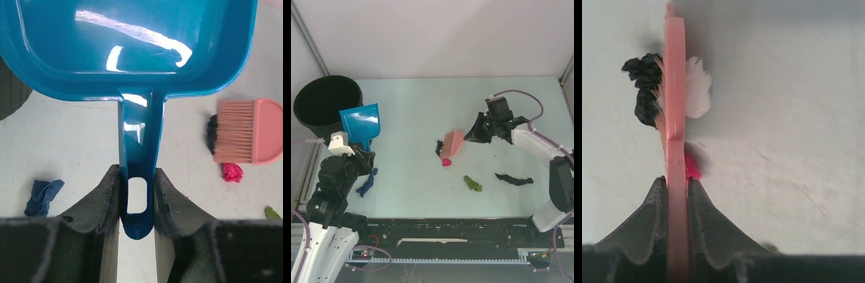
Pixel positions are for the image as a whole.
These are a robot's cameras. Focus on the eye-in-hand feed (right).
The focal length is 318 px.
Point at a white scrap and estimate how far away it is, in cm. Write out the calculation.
Location: (698, 86)
Opposite edges: (697, 118), (699, 58)
Apparent size = sqrt((699 - 697)^2 + (118 - 58)^2) = 60 px
Actual size: about 4.4 cm
Distance = focal length * actual size / apparent size = 318 * 4.4 / 60 = 23.3 cm
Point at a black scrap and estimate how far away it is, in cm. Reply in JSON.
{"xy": [643, 88], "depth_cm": 25.3}
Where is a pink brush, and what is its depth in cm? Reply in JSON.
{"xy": [675, 111], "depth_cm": 15.5}
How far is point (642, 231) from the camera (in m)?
0.086
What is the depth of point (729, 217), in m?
0.277
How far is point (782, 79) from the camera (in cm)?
20.7
